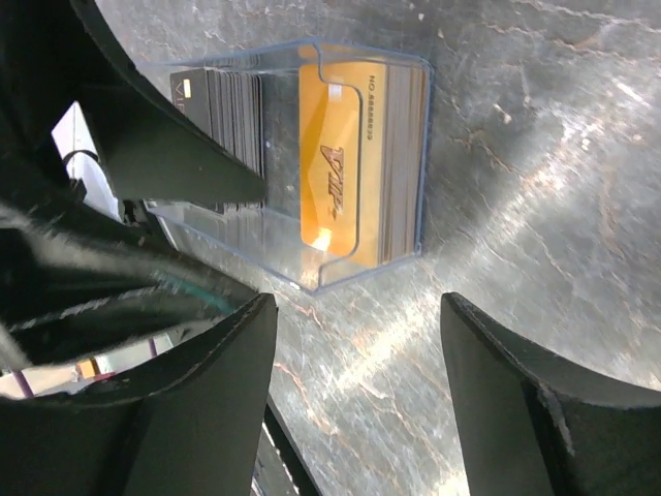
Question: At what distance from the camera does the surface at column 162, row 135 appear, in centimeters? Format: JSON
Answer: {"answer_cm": 21.2}

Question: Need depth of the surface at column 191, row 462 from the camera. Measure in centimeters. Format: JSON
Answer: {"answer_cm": 7.8}

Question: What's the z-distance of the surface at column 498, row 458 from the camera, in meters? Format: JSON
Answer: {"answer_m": 0.087}

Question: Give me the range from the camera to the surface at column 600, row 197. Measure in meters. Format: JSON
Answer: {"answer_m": 0.145}

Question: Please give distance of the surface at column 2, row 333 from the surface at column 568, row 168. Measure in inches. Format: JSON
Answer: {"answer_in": 7.6}

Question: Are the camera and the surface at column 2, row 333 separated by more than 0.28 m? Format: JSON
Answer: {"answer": false}

